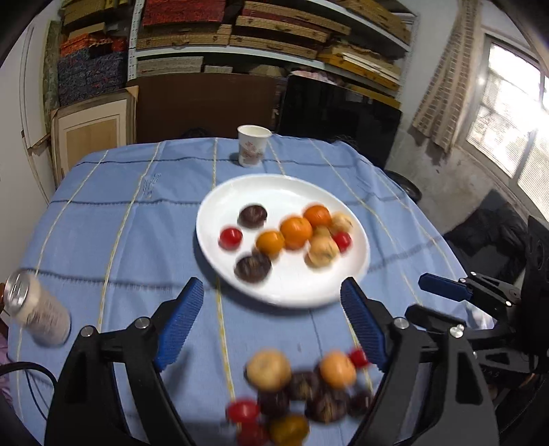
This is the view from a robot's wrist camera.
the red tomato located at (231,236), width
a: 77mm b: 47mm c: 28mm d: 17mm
c
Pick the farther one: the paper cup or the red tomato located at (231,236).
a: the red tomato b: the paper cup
b
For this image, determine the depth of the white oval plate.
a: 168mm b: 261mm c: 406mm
b
